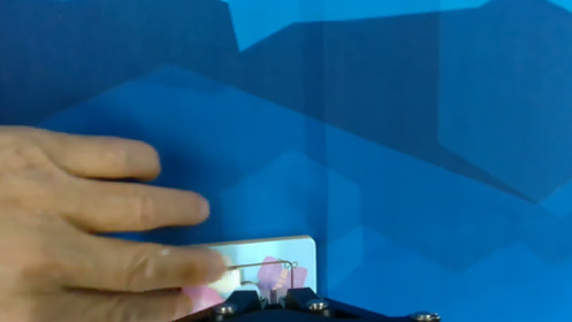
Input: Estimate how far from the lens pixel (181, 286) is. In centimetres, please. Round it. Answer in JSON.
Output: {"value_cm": 23}
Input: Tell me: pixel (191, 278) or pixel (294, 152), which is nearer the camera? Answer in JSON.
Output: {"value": "pixel (191, 278)"}
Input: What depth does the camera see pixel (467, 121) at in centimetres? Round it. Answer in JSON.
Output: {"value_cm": 30}
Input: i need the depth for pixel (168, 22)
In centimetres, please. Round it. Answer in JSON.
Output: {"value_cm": 25}
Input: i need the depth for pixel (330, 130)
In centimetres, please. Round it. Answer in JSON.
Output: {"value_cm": 28}
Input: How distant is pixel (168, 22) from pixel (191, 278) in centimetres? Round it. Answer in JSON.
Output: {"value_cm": 12}
